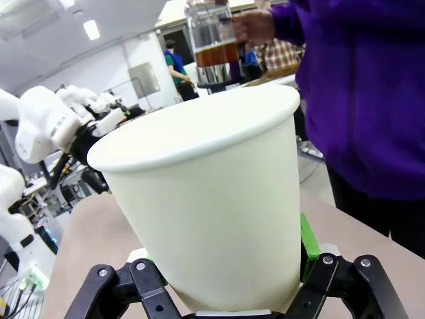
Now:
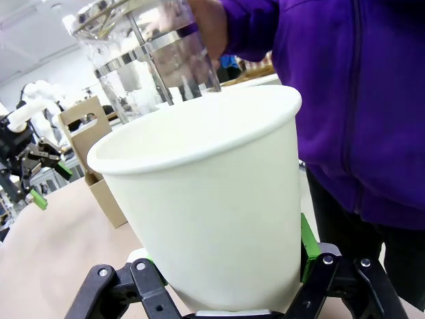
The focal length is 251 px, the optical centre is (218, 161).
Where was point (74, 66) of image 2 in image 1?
[95, 69]
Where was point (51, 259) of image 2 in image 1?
[126, 240]
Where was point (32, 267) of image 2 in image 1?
[108, 248]
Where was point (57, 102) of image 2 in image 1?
[88, 105]
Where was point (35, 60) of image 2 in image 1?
[56, 64]
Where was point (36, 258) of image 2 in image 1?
[110, 241]
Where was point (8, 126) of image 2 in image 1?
[94, 132]
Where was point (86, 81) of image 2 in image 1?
[108, 83]
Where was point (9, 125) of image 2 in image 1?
[95, 131]
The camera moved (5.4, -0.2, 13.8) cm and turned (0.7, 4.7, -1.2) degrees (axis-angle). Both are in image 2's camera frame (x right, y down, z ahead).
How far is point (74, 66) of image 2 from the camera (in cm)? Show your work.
In image 1: (95, 69)
Lens distortion: too large to triangulate
Depth ≈ 508.4 cm
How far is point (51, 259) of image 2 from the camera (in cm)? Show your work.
In image 1: (126, 240)
Lens distortion: too large to triangulate
Depth ≈ 36.1 cm
